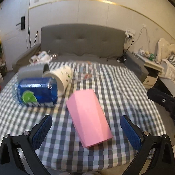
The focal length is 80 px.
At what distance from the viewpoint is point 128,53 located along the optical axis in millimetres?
935

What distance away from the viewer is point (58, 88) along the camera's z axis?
0.201 meters

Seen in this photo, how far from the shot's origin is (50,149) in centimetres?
11.3

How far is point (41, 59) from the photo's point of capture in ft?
2.689

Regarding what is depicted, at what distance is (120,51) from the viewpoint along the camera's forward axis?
40.28 inches

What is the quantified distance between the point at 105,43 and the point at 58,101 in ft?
3.403

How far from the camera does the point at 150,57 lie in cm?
86.1

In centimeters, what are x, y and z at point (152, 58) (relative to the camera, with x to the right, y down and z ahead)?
(91.8, -41.7, 85.0)

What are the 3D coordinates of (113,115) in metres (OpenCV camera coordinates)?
(0.065, 0.069, 0.189)

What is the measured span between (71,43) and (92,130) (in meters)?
1.091

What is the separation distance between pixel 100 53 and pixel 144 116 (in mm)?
1004

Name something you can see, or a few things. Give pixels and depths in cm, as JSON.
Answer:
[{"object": "pink cup", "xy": [89, 118], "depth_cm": 12.4}, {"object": "grey tube", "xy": [31, 71], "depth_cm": 19.6}, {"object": "paper cup", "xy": [60, 79], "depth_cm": 18.5}, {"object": "checked tablecloth", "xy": [122, 94], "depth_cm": 24.7}, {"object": "blue bottle", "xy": [35, 93], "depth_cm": 14.9}]

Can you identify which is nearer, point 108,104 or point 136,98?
point 108,104

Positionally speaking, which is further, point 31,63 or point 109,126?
point 31,63

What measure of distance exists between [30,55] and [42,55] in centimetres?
17.6

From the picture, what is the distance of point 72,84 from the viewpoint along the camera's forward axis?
26.2 cm

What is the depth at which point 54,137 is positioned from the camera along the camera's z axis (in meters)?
0.134

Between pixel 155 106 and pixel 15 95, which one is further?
pixel 155 106
